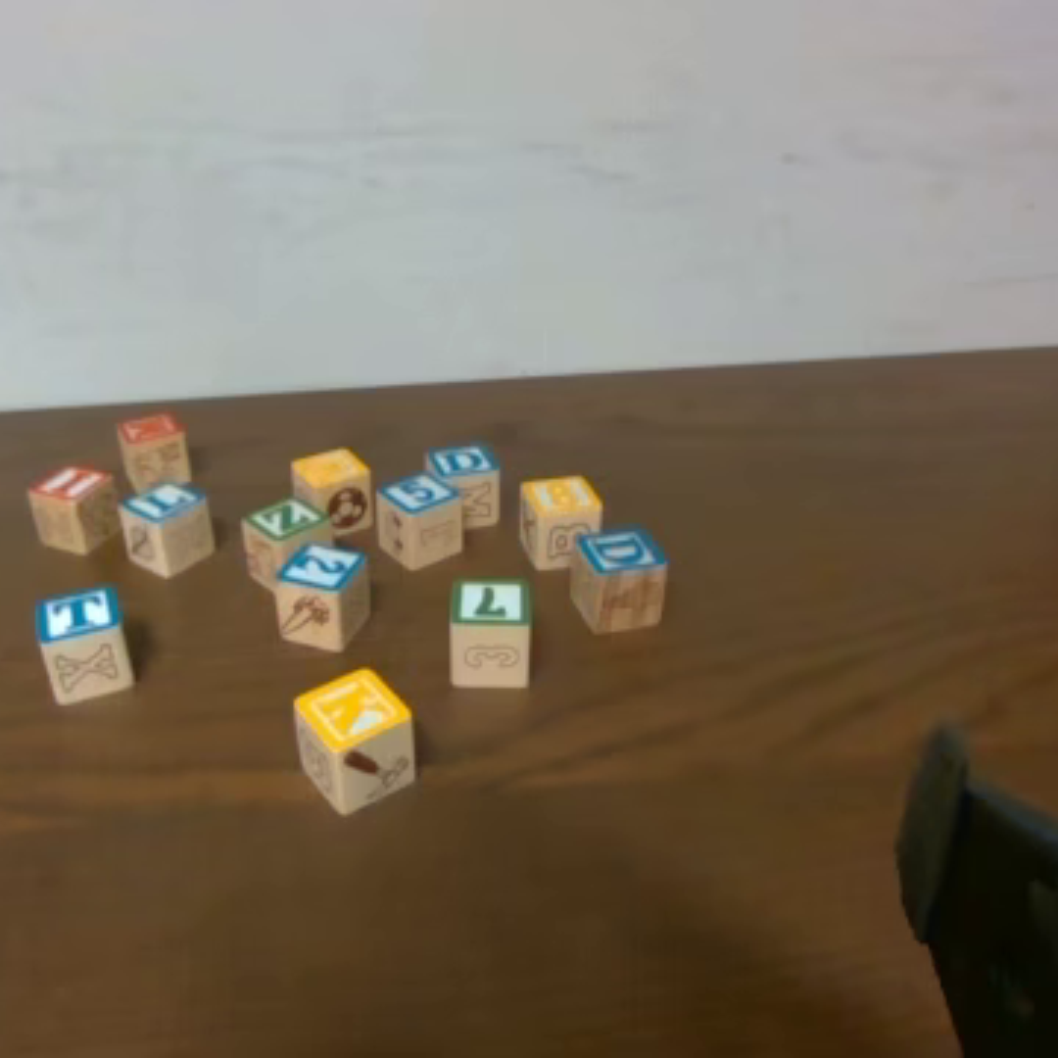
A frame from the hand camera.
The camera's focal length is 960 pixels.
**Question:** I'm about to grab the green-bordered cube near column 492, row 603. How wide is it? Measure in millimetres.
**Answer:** about 29 mm

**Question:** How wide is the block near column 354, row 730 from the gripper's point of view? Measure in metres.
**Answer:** about 0.039 m

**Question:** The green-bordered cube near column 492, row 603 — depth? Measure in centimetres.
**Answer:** about 35.9 cm

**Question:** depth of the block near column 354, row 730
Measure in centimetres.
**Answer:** about 30.5 cm

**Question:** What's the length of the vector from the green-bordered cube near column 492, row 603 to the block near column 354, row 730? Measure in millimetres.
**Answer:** about 81 mm

